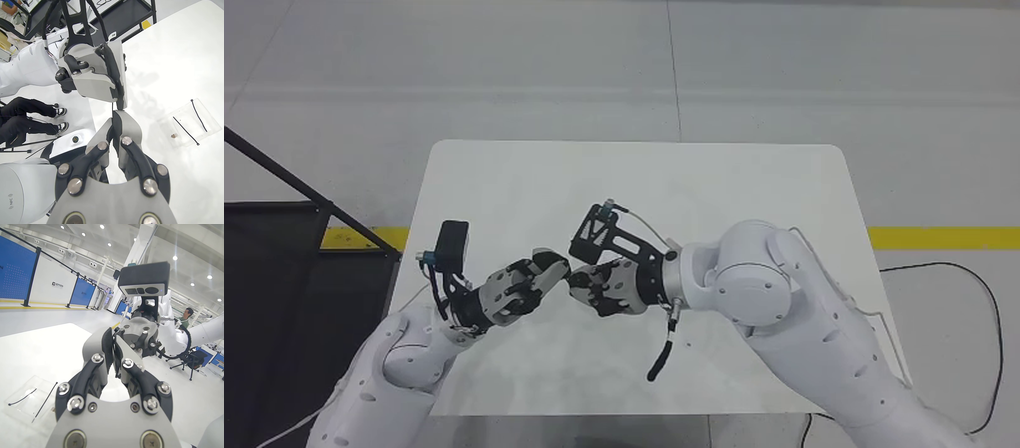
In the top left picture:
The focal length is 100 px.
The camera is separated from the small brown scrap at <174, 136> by 28.1 centimeters.
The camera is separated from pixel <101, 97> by 9.8 centimeters.
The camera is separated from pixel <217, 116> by 24.2 centimeters.
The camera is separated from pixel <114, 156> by 34.6 centimeters.
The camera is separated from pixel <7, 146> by 96.9 centimeters.
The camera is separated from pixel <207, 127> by 24.9 centimeters.
